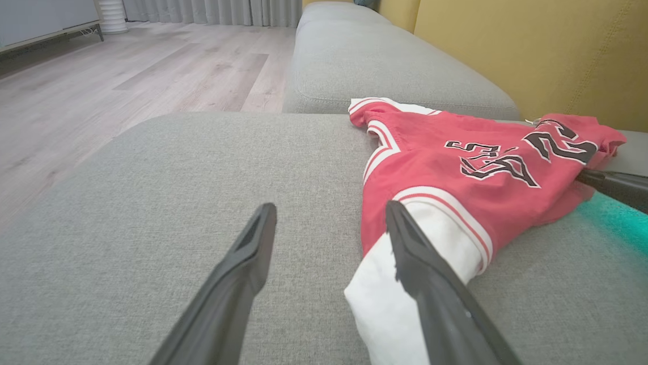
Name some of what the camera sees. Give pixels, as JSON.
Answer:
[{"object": "garment", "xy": [477, 156]}, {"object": "low cabinet", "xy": [22, 3]}]

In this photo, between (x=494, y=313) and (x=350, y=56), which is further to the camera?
(x=350, y=56)

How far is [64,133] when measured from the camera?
1088 millimetres

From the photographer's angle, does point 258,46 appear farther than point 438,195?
Yes

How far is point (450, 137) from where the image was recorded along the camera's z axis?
341 mm

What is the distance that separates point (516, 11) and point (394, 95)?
0.464 meters

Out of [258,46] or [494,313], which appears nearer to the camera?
[494,313]

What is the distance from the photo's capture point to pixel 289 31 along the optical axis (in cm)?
316.6

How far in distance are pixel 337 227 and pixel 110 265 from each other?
171 millimetres

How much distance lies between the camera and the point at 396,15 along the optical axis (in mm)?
1728

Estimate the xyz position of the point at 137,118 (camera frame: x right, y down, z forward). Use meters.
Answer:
(-0.817, -0.281, 1.213)

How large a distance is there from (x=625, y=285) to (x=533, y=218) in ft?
0.278

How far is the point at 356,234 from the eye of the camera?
223mm

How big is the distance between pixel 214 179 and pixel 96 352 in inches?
6.38

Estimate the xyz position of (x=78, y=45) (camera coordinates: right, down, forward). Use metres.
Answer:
(-2.030, -1.138, 2.238)

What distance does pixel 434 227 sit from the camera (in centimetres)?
15.1

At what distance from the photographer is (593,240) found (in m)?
0.223

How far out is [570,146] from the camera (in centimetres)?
26.0
